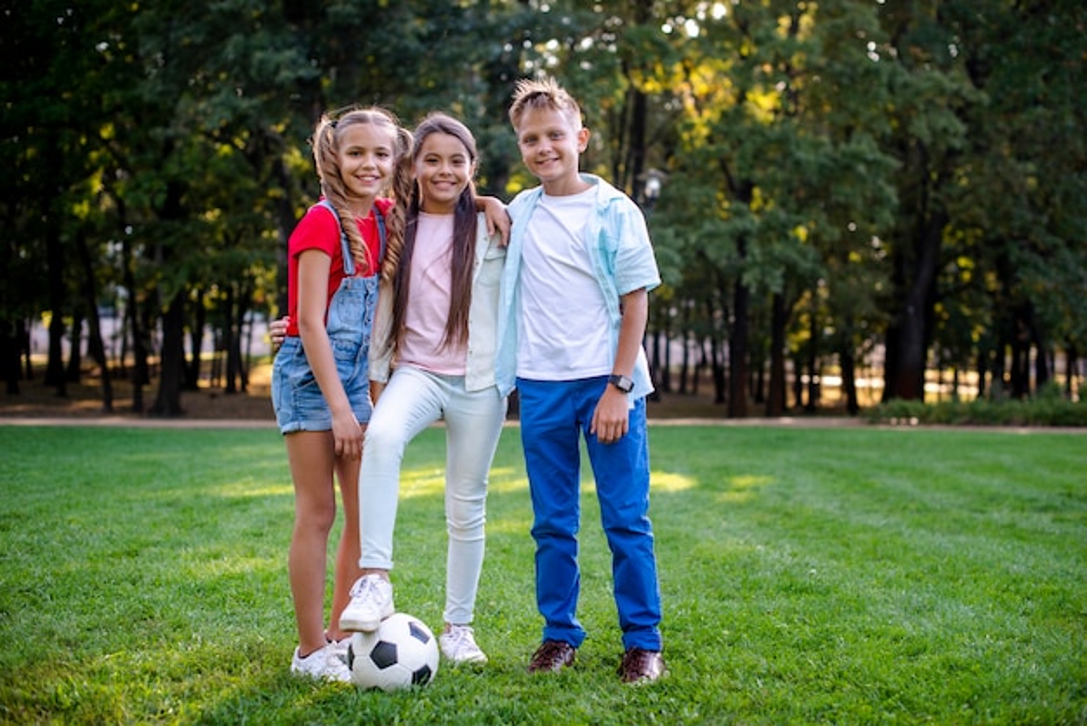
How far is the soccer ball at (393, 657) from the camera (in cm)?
340.8
